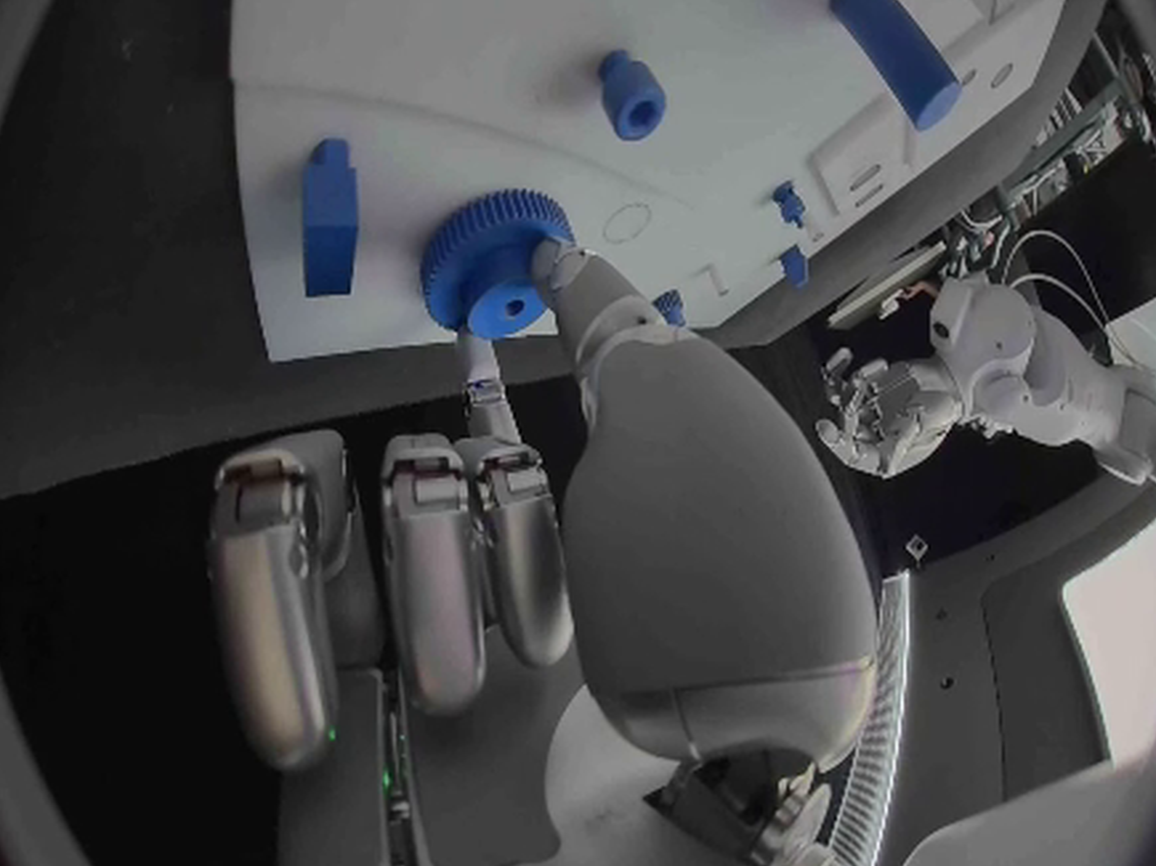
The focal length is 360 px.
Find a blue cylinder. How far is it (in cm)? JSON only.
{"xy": [631, 94], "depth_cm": 6.4}
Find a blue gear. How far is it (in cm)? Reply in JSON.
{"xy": [477, 269], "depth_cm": 12.3}
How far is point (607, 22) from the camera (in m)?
0.060
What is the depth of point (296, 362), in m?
0.136
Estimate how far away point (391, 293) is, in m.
0.127
